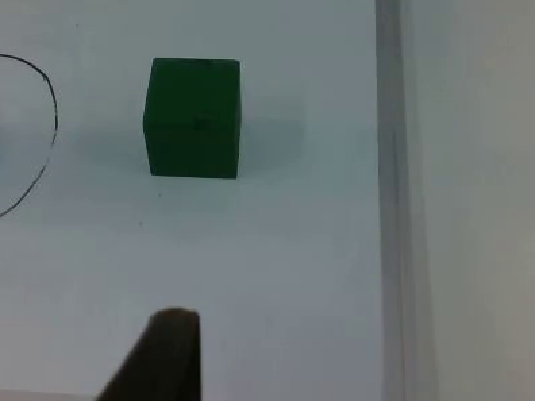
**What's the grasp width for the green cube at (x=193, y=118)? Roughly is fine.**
0.05 m

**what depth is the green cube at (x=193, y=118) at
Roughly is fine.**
0.42 m

